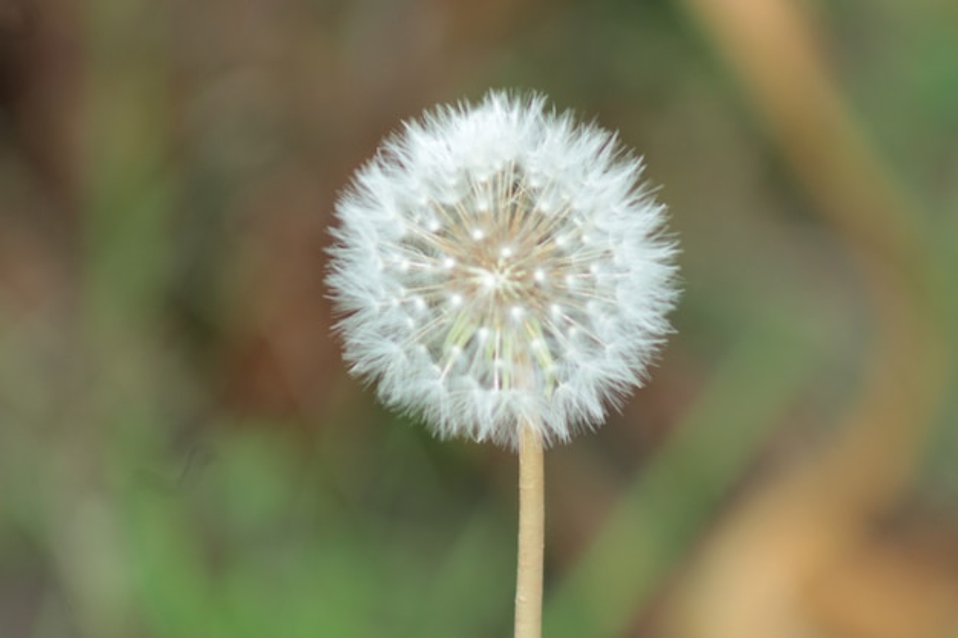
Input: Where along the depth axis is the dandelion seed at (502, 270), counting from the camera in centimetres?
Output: 17.9 centimeters
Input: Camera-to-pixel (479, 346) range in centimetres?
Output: 17.7 centimeters
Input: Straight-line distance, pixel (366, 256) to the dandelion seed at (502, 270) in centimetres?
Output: 1.8 centimeters
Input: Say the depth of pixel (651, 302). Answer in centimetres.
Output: 18.3 centimeters
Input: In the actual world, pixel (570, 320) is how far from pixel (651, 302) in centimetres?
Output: 1.0 centimeters
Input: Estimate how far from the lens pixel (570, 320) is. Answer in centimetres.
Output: 18.1 centimeters
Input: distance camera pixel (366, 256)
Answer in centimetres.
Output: 18.6 centimeters
